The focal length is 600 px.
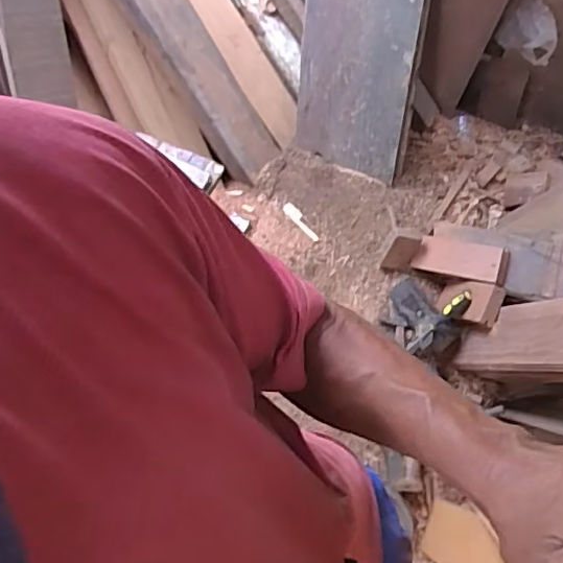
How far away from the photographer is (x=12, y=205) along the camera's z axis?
9.37 inches

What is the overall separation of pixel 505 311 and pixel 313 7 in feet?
2.575

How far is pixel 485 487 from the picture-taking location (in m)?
0.346

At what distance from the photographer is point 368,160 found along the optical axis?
145.4 cm

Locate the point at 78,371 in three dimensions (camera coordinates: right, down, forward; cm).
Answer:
(-7.0, 3.0, 24.9)

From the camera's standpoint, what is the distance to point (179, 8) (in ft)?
4.135

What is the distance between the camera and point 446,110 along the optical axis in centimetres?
155.3

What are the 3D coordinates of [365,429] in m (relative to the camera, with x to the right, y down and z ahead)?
(0.063, 0.101, 0.434)

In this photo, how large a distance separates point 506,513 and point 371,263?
112.3 cm

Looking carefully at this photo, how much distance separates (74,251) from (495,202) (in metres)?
1.422

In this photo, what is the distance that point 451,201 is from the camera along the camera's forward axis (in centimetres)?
147.9

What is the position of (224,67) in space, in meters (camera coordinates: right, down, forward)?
(-0.122, -0.495, 1.362)

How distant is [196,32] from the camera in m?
1.297

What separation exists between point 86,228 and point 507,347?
1027 millimetres

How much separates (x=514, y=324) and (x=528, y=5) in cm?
72.3

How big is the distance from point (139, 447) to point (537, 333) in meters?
0.945

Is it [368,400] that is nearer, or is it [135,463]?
[135,463]

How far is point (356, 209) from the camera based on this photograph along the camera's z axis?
1474mm

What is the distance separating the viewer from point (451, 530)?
116.0 cm
